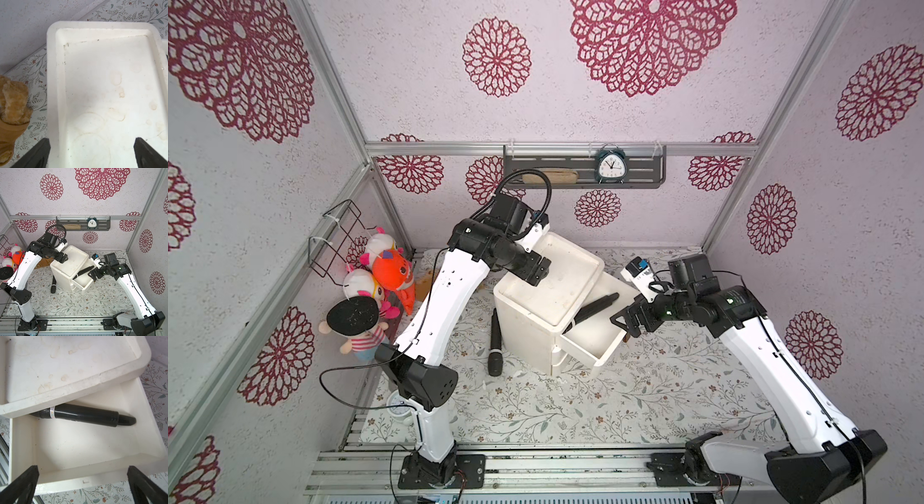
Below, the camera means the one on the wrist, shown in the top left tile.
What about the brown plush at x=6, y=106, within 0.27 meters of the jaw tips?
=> no
